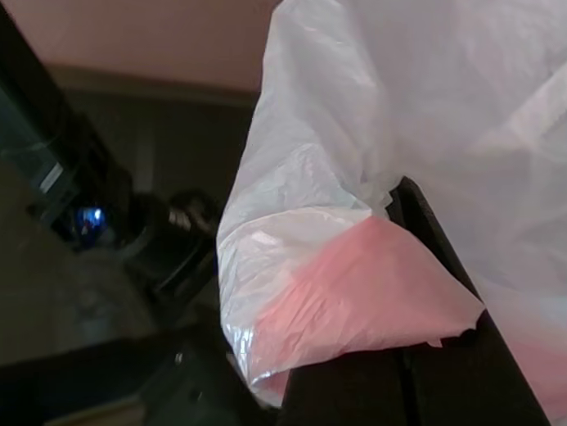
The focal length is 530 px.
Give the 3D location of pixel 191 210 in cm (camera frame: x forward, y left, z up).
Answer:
(66.6, 11.2, 0.4)

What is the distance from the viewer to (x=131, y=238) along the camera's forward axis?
60.4cm

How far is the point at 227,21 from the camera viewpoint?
2.648 ft

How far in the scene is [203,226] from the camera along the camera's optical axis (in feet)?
2.207

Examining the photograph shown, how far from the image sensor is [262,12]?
82.4 centimetres

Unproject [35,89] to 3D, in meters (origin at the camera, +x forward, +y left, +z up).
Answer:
(0.443, 0.200, 0.100)

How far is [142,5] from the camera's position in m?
0.742

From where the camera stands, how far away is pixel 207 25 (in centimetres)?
79.6

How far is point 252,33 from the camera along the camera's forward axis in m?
0.839

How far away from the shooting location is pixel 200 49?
0.818 meters

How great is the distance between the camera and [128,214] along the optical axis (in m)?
0.582
